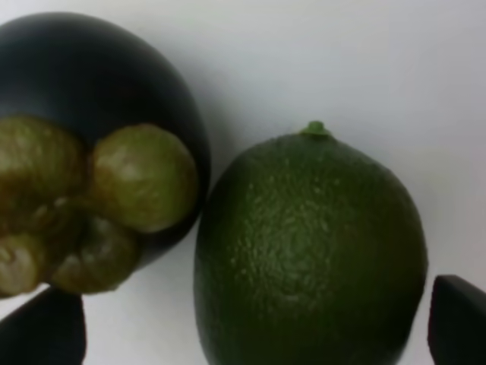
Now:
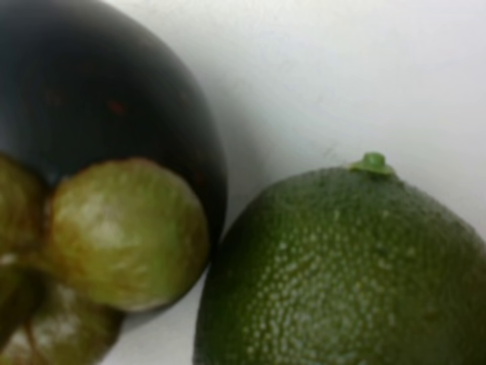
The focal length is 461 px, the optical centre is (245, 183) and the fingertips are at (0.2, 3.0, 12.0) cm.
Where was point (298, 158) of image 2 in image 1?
[263, 135]
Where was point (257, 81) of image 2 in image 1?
[230, 74]
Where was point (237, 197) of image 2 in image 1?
[218, 165]
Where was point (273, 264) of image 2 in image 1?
[245, 200]
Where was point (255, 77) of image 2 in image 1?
[228, 70]
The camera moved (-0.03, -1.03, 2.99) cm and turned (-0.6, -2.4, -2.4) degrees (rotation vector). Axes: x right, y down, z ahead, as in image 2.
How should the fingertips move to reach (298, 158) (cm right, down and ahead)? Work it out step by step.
Same point in image 1: (263, 135)
Lens distortion: small
Without the rotation = (263, 135) rotated by (0.6, 2.4, 2.4) degrees = (285, 131)
Shift in y = 131 - 158 = -27 px
Pixels from centre = 131 - 183 = -52 px
Depth = (focal length * move down - pixels from centre * move ahead) / shift = (461 * (-1.03) - (-52) * 2.99) / (-27) = (-474.83 - (-155.48)) / (-27) = -319.35 / (-27) = 11.8 cm
Right of the camera = (x - centre x) * depth / focal length = (298 - 245) * 11.8 / 461 = 1.4 cm
Down from the camera = (y - centre y) * depth / focal length = (158 - 183) * 11.8 / 461 = -0.6 cm
Offset = (right, down, depth) - fingertips = (1.4, -0.6, 11.8) - (0.2, 3.0, 12.0) = (1.2, -3.6, -0.2) cm
Between the fingers? no
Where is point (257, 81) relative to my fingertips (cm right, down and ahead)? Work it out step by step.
Same point in image 1: (230, 74)
Lens distortion: small
Without the rotation = (230, 74) rotated by (0.6, 2.4, 2.4) degrees = (254, 69)
Shift in y = 69 - 81 = -12 px
Pixels from centre = 69 - 183 = -114 px
Depth = (focal length * move down - pixels from centre * move ahead) / shift = (461 * (-1.03) - (-114) * 2.99) / (-12) = (-474.83 - (-340.86)) / (-12) = -133.97 / (-12) = 11.2 cm
Right of the camera = (x - centre x) * depth / focal length = (257 - 245) * 11.2 / 461 = 0.3 cm
Down from the camera = (y - centre y) * depth / focal length = (81 - 183) * 11.2 / 461 = -2.5 cm
Offset = (right, down, depth) - fingertips = (0.3, -2.5, 11.2) - (0.2, 3.0, 12.0) = (0.1, -5.5, -0.8) cm
Between the fingers? no
